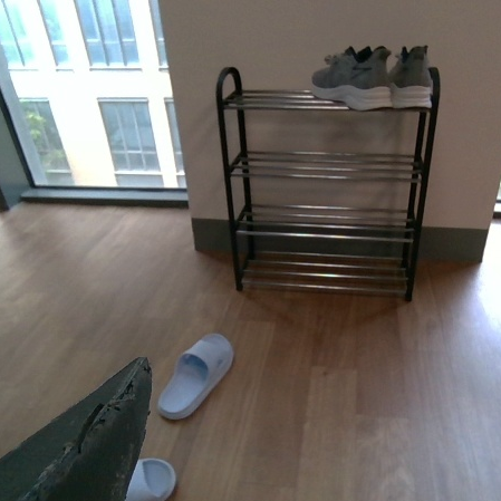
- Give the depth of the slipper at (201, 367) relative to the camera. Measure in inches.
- about 35.3 in
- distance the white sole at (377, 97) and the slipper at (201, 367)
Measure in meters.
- about 0.647 m
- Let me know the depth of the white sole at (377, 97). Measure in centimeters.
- about 88.3 cm
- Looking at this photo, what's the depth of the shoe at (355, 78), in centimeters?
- about 87.9 cm
